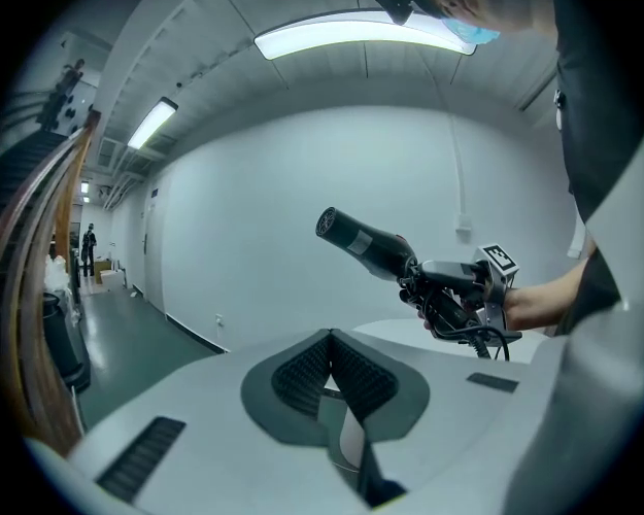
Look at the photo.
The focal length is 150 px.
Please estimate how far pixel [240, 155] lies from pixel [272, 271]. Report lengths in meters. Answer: 1.076 meters
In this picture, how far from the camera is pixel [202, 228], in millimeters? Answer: 1258 millimeters
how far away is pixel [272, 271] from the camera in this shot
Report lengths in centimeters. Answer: 104.6 centimeters
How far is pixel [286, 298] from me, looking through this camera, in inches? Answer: 40.2 inches
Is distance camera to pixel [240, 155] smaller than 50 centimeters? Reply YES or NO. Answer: NO
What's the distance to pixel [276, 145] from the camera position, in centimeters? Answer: 104.0 centimeters
